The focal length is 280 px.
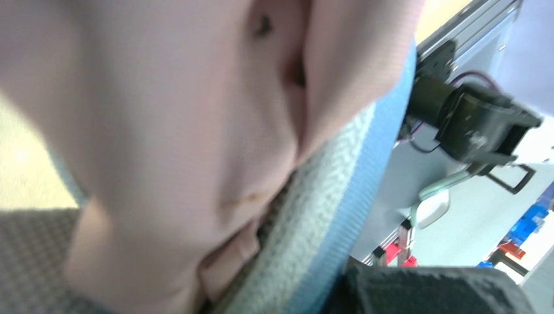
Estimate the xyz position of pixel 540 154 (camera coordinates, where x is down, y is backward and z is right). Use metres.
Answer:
(-0.005, -0.326, 0.304)

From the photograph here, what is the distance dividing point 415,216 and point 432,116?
1.452ft

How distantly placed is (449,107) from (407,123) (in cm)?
10.8

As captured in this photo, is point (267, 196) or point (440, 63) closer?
point (267, 196)

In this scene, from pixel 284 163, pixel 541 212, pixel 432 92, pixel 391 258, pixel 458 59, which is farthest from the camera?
pixel 541 212

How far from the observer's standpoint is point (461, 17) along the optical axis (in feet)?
1.357

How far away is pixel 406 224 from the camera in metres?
0.766

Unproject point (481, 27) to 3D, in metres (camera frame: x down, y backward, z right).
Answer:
(-0.212, -0.455, 0.327)

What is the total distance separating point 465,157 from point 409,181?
311mm

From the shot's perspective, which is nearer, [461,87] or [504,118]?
[504,118]

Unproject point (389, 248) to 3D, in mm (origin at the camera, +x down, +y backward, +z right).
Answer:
(263, -820, 319)

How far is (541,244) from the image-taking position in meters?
2.193

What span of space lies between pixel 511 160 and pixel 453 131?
0.075 metres

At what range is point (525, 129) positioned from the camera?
316mm

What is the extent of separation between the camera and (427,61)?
406mm

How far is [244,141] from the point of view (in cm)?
6.3

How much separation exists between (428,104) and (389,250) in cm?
57.0

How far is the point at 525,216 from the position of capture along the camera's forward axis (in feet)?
7.419

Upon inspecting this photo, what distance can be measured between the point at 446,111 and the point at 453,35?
143 millimetres

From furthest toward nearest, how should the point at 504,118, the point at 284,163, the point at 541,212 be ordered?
1. the point at 541,212
2. the point at 504,118
3. the point at 284,163

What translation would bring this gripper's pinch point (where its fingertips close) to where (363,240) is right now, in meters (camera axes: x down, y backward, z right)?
(0.168, -0.513, 0.202)

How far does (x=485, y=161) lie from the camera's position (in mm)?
338

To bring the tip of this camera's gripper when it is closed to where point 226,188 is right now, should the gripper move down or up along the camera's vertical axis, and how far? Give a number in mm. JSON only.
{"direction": "up", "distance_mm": 18}

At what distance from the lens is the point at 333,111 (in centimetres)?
6.2

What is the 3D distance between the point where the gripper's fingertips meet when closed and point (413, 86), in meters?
0.341

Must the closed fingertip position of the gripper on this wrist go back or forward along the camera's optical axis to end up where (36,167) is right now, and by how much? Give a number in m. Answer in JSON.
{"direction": "forward", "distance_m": 0.041}

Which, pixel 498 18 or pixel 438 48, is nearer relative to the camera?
pixel 438 48
